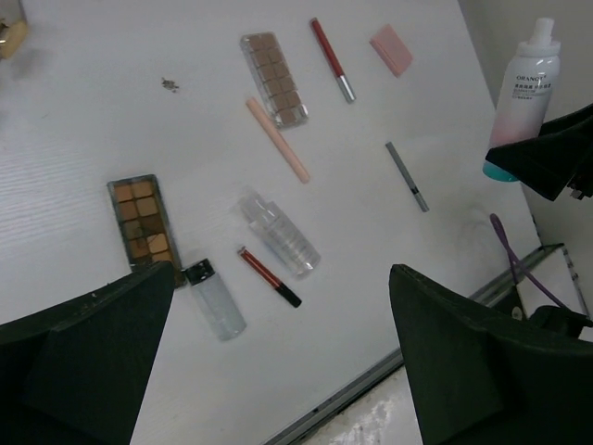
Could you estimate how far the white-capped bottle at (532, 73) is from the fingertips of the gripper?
The gap between the jaw tips and the white-capped bottle at (532, 73) is about 325 millimeters.
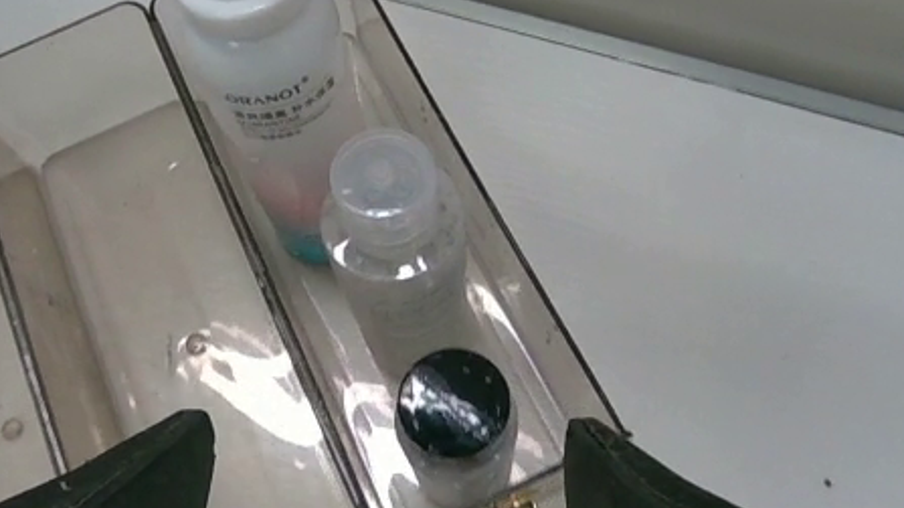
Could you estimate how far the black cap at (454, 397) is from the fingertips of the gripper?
The gap between the jaw tips and the black cap at (454, 397) is about 54 millimeters.
